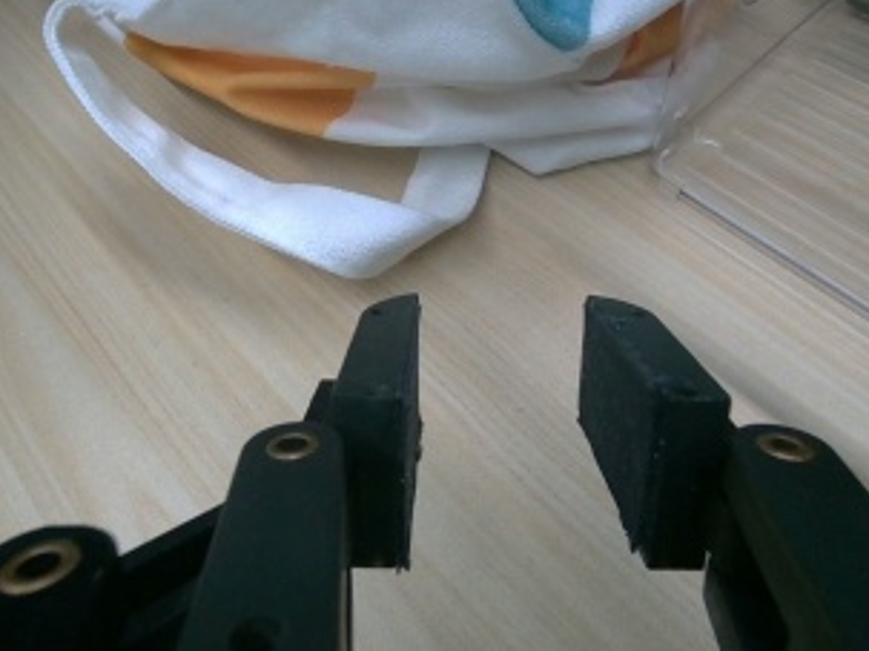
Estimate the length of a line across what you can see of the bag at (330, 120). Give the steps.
True size ~ 15.3 cm
Edge pixels: (96, 120), (658, 120)
Apparent size = 658 - 96 = 562 px
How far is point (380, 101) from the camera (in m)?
0.176
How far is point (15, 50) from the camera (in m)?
0.263
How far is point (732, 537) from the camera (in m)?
0.068
